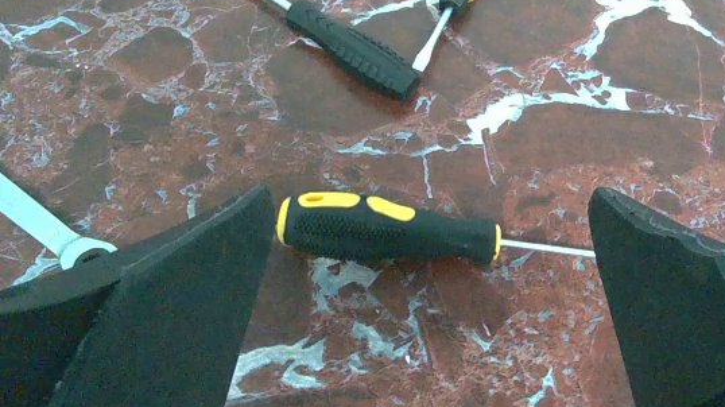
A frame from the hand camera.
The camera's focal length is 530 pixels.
depth at the black-and-yellow screwdriver @ <342, 225> (cm) = 19.0
depth at the wrench (cm) = 19.5
required lateral move for the wrench = left
